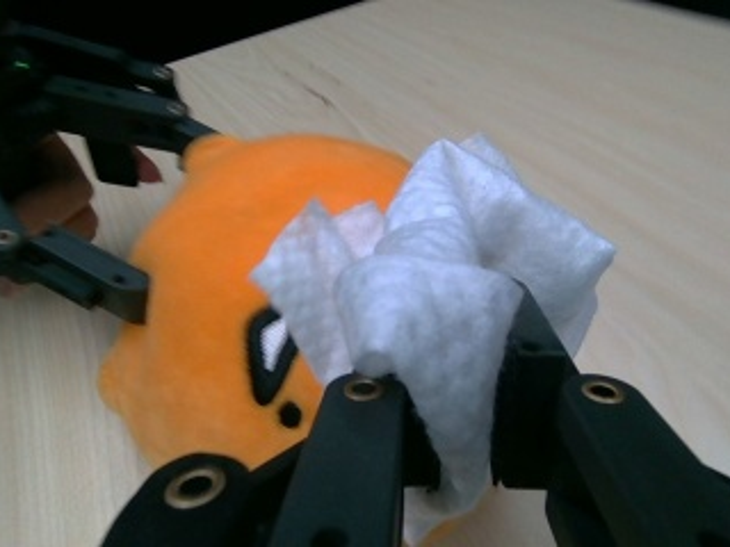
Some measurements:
Checking: how far is pixel (x=131, y=151) from my camera right now? No need to be exact.
23 centimeters
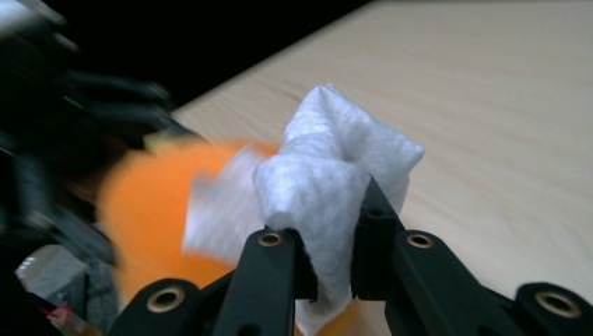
Checking: how far is pixel (x=336, y=172) from my camera right now? No need to be exact.
8 centimeters
